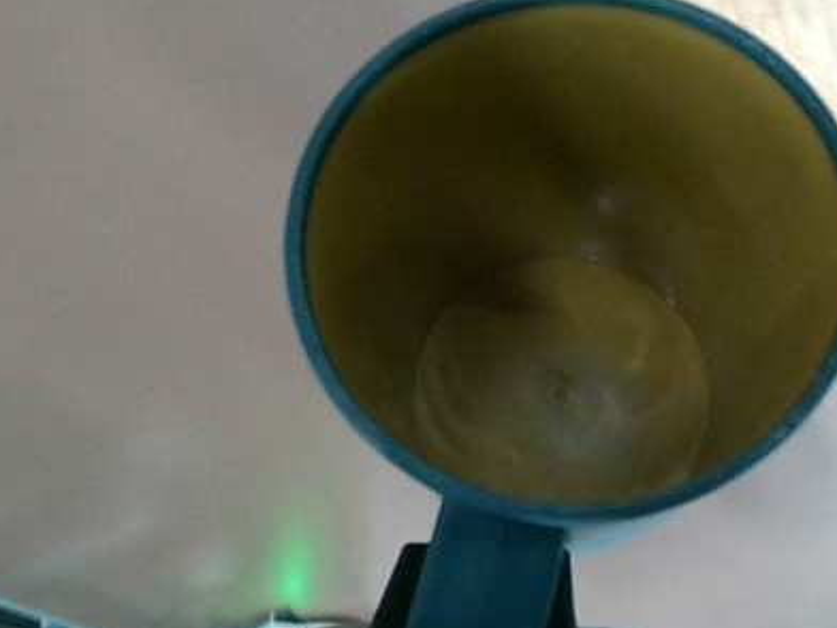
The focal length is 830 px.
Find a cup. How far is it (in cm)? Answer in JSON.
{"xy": [579, 227], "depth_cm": 17.2}
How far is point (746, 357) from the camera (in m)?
0.154
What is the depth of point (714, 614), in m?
1.128
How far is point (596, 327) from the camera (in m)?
0.179
